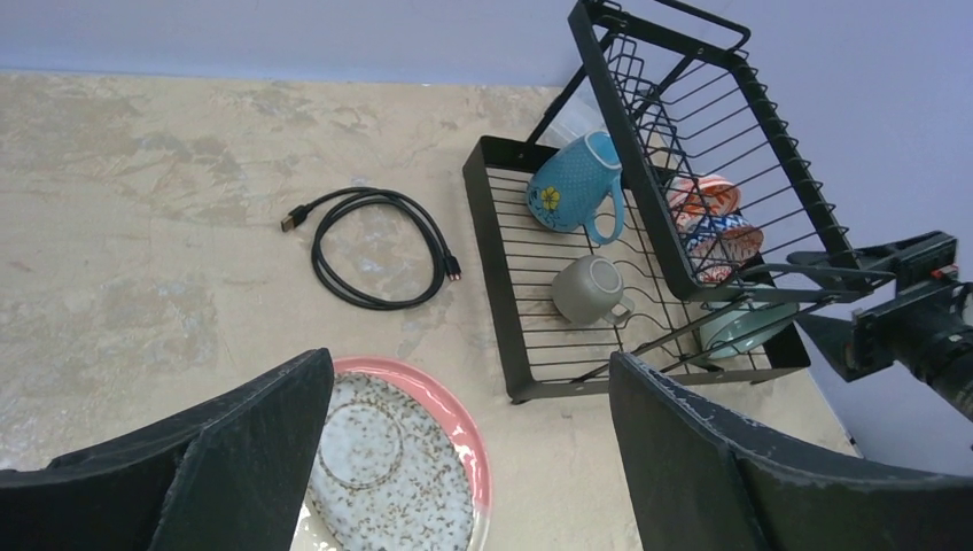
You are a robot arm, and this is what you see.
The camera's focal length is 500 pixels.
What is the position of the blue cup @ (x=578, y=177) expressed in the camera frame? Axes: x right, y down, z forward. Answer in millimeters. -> (92, -106, 526)
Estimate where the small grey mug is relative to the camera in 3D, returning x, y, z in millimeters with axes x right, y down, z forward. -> (94, 9, 501)
